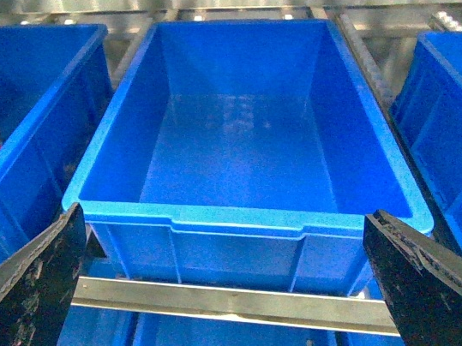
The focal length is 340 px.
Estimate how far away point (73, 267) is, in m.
0.09
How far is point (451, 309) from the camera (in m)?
0.07
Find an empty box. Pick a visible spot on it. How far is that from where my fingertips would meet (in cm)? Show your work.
Where the fingertips would meet: pixel (221, 221), depth ≈ 10.0 cm
Empty box: pixel (306, 222), depth ≈ 30.7 cm
Ahead = object depth - fingertip depth = 30.7 - 10.0 = 20.7 cm
Right of the fingertips ≈ 9.3 cm
Down from the fingertips ≈ 4.8 cm
Total distance = sqrt(ahead^2 + right^2 + down^2) = sqrt(20.7^2 + 9.3^2 + 4.8^2) = 23.2 cm
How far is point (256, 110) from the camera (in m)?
0.74
